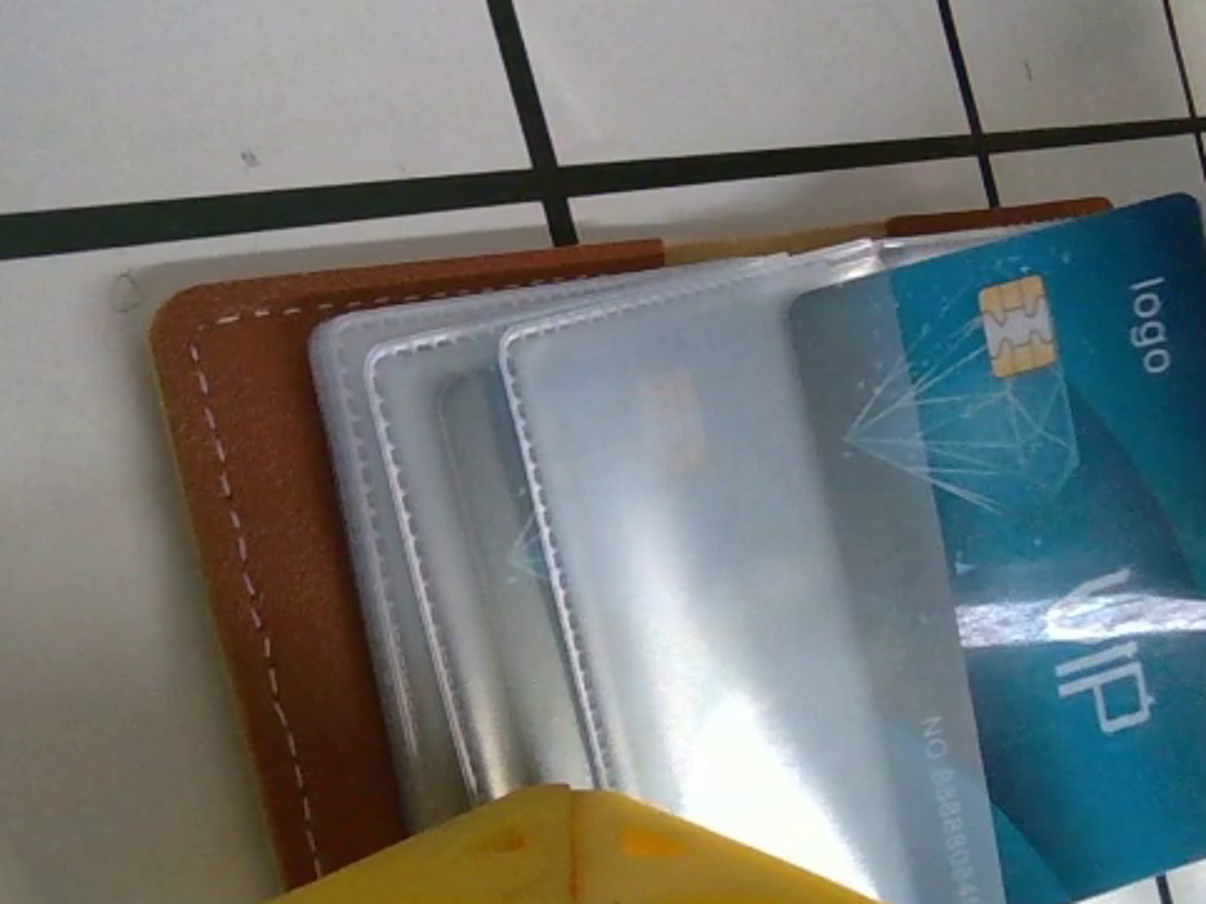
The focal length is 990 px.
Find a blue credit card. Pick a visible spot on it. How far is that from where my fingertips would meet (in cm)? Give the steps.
Where the fingertips would meet: at (559, 842), depth ≈ 9.4 cm
Blue credit card: at (1024, 413), depth ≈ 11.9 cm
Forward = object depth - fingertip depth = 11.9 - 9.4 = 2.5 cm
Right of the fingertips ≈ 5.7 cm
Down from the fingertips ≈ -4.3 cm
Distance = √(forward² + right² + down²) = √(2.5² + 5.7² + (-4.3)²) = 7.6 cm
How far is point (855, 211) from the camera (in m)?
0.152
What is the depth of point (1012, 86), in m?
0.185
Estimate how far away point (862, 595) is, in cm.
11.6
